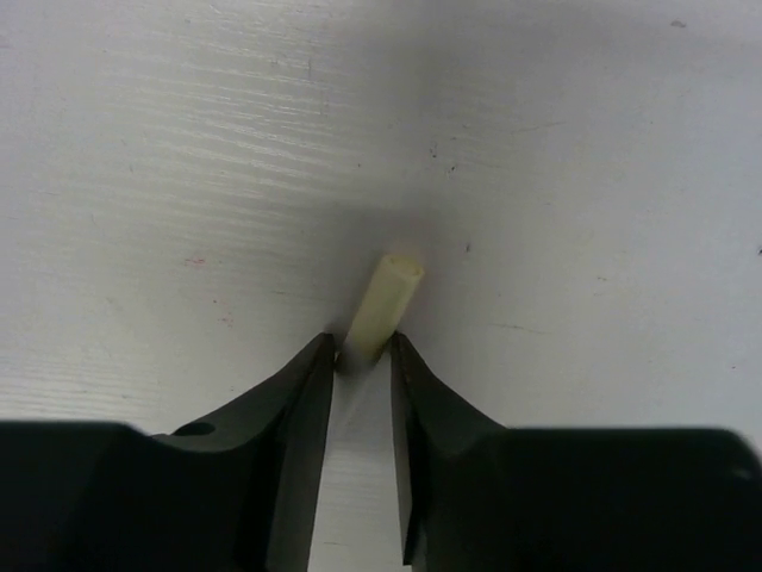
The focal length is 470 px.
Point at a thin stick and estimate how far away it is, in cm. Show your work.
Pixel: (387, 308)
Endpoints: (361, 303), (399, 322)
Span in pixels = √((399 - 361)² + (322 - 303)²) = 42 px
Real span ≈ 1.3 cm
Depth = focal length × real span / span in pixels = 470 × 1.3 / 42 = 14.5 cm
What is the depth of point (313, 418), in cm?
10.9
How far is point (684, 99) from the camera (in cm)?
10.7
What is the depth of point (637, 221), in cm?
12.4
